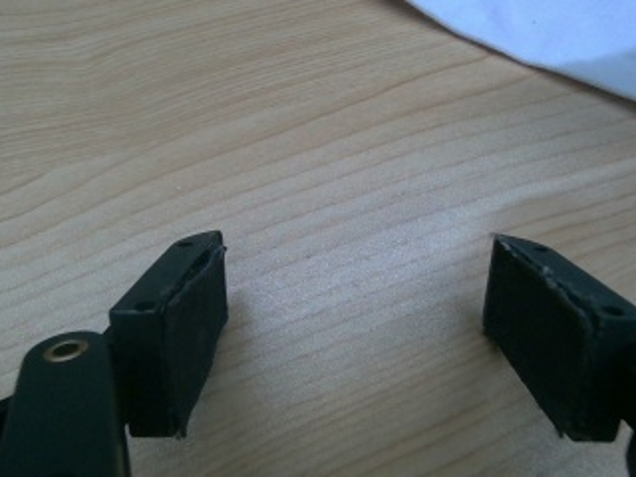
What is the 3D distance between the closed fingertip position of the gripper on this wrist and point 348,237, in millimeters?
9

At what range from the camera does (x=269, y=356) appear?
0.102 meters

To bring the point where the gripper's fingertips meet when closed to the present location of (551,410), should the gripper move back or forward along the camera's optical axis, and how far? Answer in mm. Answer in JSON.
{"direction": "back", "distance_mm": 45}

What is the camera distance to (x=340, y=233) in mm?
119

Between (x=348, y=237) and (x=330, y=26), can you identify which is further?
(x=330, y=26)

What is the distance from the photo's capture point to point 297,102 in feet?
0.472

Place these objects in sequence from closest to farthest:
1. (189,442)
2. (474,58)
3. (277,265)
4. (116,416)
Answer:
(116,416), (189,442), (277,265), (474,58)

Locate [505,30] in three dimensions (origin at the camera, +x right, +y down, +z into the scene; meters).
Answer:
(0.070, -0.078, 0.161)

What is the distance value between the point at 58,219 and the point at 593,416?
0.426 ft

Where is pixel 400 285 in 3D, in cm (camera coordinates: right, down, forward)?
(2.1, 1.2, 11.1)

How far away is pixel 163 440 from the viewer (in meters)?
0.092

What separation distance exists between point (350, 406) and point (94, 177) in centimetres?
9.7

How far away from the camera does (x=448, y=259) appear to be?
11.5cm

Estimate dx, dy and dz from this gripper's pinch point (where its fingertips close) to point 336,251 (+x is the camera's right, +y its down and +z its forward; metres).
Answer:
(-0.004, -0.004, 0.002)

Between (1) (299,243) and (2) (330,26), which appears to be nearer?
(1) (299,243)

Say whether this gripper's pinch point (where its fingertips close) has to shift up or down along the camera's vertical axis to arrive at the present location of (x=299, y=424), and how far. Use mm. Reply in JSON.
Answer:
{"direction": "down", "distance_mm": 33}

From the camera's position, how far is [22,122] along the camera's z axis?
0.138 m

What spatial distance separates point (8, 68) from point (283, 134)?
0.102 meters

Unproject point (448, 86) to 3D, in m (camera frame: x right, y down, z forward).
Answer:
(0.045, -0.053, 0.149)

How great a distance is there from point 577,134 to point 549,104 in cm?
1.5

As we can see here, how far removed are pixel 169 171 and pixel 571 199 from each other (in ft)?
0.389

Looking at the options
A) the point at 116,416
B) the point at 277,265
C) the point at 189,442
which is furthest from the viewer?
the point at 277,265

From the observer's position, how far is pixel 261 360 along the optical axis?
0.332 ft

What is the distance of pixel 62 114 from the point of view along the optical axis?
0.140 metres

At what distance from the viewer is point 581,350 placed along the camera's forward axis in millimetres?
62

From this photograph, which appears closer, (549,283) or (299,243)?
(549,283)
